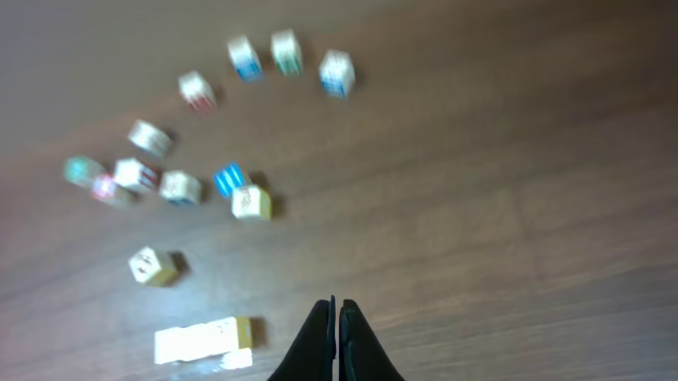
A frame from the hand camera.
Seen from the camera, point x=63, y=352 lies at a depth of 400 millimetres.
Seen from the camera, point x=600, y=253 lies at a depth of 296 millimetres.
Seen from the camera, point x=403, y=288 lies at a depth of 328 millimetres.
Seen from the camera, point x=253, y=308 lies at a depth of 358 millimetres.
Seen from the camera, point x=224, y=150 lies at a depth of 448 millimetres.
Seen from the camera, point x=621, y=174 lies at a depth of 316 millimetres.
